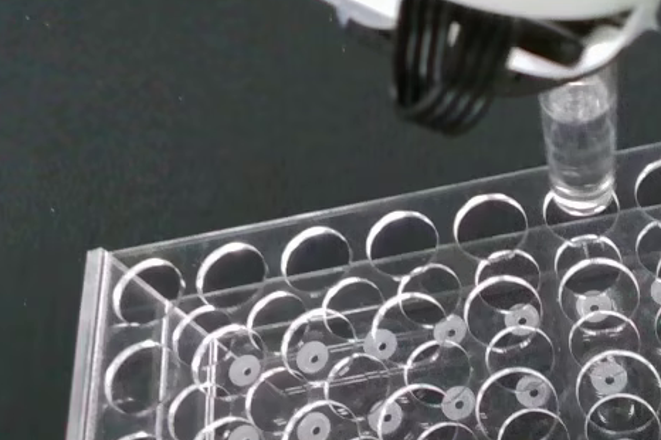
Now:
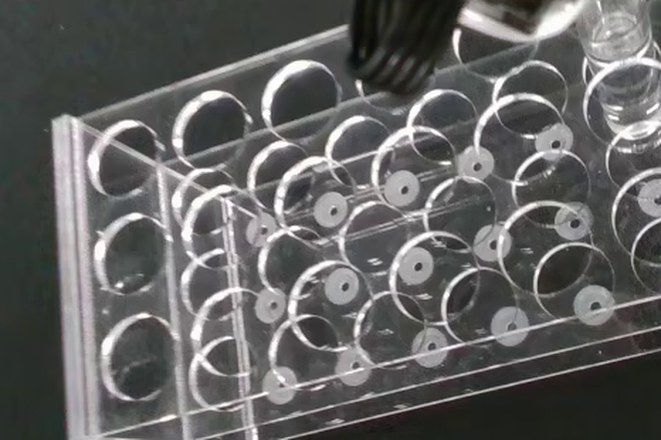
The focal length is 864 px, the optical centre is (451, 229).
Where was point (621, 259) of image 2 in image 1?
[577, 427]
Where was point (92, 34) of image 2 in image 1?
[109, 175]
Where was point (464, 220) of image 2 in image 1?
[435, 379]
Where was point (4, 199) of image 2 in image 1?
out of view
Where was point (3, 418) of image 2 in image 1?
out of view
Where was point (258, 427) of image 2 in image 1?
out of view
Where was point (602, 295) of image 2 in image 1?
out of view
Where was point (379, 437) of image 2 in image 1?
out of view
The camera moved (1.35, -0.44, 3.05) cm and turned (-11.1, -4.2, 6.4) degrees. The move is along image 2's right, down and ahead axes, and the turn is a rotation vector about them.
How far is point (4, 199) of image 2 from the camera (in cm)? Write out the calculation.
Match in image 1: out of view, so can't triangulate
Depth by eye ≈ 31.1 cm
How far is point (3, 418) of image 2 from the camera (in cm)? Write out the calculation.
Match in image 1: out of view, so can't triangulate
Depth by eye ≈ 28.8 cm
